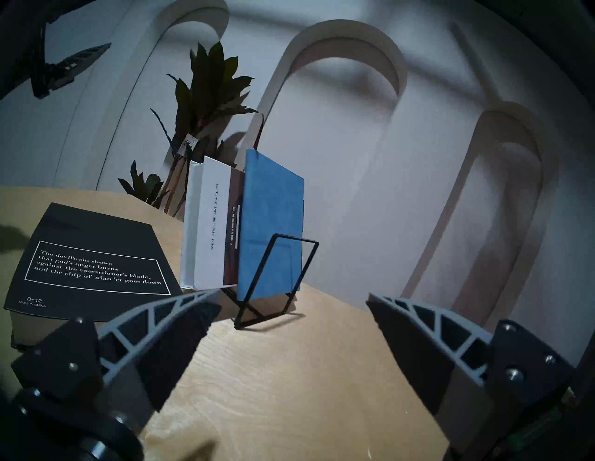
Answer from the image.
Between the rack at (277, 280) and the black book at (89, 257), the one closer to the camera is the black book.
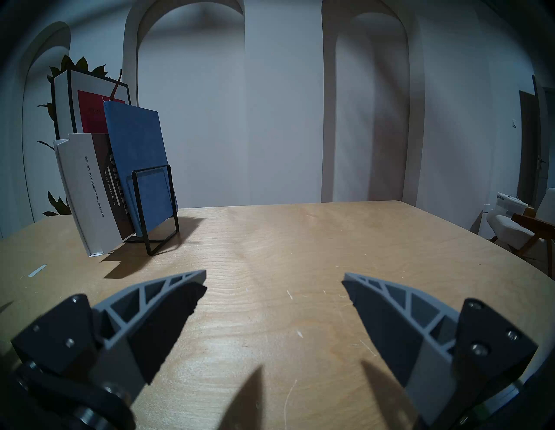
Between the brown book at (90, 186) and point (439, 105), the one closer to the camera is the brown book at (90, 186).
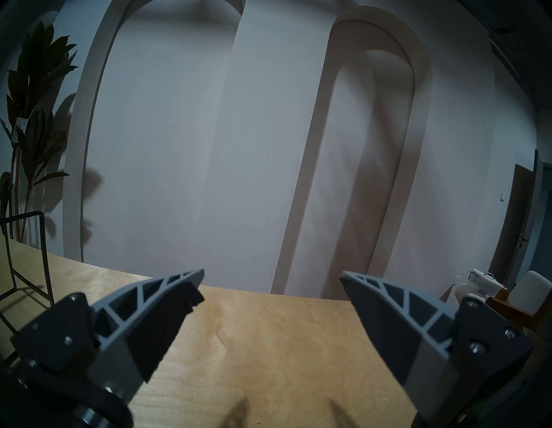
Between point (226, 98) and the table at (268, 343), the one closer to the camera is the table at (268, 343).
